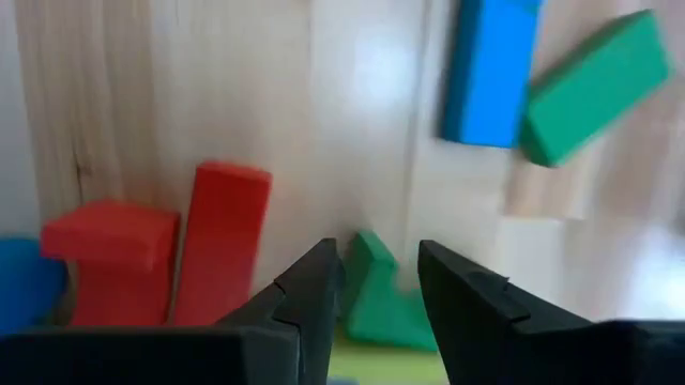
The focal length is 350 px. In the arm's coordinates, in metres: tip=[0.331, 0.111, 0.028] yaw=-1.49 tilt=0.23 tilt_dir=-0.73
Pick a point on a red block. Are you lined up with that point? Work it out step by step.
Red block: at (107, 257)
Spot straight below the gripper: (363, 228)
Offset right in the image ≈ -0.080 m
Offset up in the image ≈ 0.002 m
Image right, in the arm's axes = (cos(yaw), sin(yaw)) = (cos(-1.49), sin(-1.49)) = (0.081, -0.997)
Image up, in the arm's axes = (-sin(yaw), cos(yaw)) = (0.997, 0.081)
Move = offset right · image right + offset up · image up = -0.080 · (0.081, -0.997) + 0.002 · (0.997, 0.081) = (-0.004, 0.080) m
Goal = tip + move = (0.331, 0.111) + (-0.004, 0.080) = (0.327, 0.191) m
Distance to move = √((-0.004)² + 0.080²) = 0.080 m
Lined up (within 0.02 m)? 0.080 ≥ 0.02, so no
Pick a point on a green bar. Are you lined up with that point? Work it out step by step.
Green bar: at (594, 70)
Spot straight below the gripper: (363, 228)
Offset right in the image ≈ 0.084 m
Offset up in the image ≈ 0.060 m
Image right, in the arm's axes = (cos(yaw), sin(yaw)) = (cos(-1.49), sin(-1.49)) = (0.081, -0.997)
Image up, in the arm's axes = (-sin(yaw), cos(yaw)) = (0.997, 0.081)
Move = offset right · image right + offset up · image up = 0.084 · (0.081, -0.997) + 0.060 · (0.997, 0.081) = (0.067, -0.079) m
Goal = tip + move = (0.331, 0.111) + (0.067, -0.079) = (0.398, 0.032) m
Distance to move = √(0.067² + (-0.079)²) = 0.104 m
Lined up (within 0.02 m)? 0.104 ≥ 0.02, so no
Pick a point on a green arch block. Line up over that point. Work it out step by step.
Green arch block: at (377, 297)
Spot straight below the gripper: (363, 228)
Offset right in the image ≈ 0.001 m
Offset up in the image ≈ -0.020 m
Image right, in the arm's axes = (cos(yaw), sin(yaw)) = (cos(-1.49), sin(-1.49)) = (0.081, -0.997)
Image up, in the arm's axes = (-sin(yaw), cos(yaw)) = (0.997, 0.081)
Move = offset right · image right + offset up · image up = 0.001 · (0.081, -0.997) + (-0.020) · (0.997, 0.081) = (-0.020, -0.003) m
Goal = tip + move = (0.331, 0.111) + (-0.020, -0.003) = (0.311, 0.108) m
Distance to move = √((-0.020)² + (-0.003)²) = 0.02022 m
Lined up before moving (within 0.02 m)? 0.02022 ≥ 0.02, so no
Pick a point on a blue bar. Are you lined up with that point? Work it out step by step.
Blue bar: at (487, 70)
Spot straight below the gripper: (363, 228)
Offset right in the image ≈ 0.041 m
Offset up in the image ≈ 0.059 m
Image right, in the arm's axes = (cos(yaw), sin(yaw)) = (cos(-1.49), sin(-1.49)) = (0.081, -0.997)
Image up, in the arm's axes = (-sin(yaw), cos(yaw)) = (0.997, 0.081)
Move = offset right · image right + offset up · image up = 0.041 · (0.081, -0.997) + 0.059 · (0.997, 0.081) = (0.062, -0.036) m
Goal = tip + move = (0.331, 0.111) + (0.062, -0.036) = (0.393, 0.075) m
Distance to move = √(0.062² + (-0.036)²) = 0.072 m
Lined up (within 0.02 m)? 0.072 ≥ 0.02, so no
